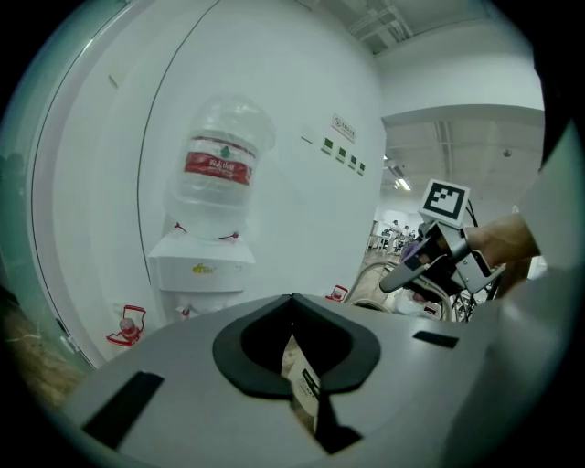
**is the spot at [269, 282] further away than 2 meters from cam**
no

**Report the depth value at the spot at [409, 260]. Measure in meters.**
0.164 meters

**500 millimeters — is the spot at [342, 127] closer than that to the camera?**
no

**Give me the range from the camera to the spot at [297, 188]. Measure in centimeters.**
71.5 centimeters

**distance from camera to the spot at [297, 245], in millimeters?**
807 millimeters

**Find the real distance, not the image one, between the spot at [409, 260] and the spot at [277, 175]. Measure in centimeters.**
62.1 centimeters

